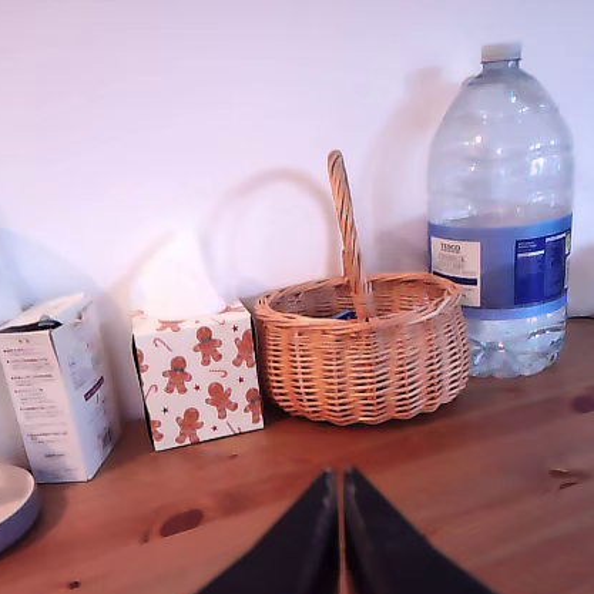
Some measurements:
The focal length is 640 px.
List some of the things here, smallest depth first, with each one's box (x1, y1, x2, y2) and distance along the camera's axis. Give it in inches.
wicker basket: [255, 151, 470, 424], 23.5 in
gingerbread print tissue box: [132, 302, 264, 450], 24.8 in
large plastic water bottle: [429, 44, 574, 377], 25.9 in

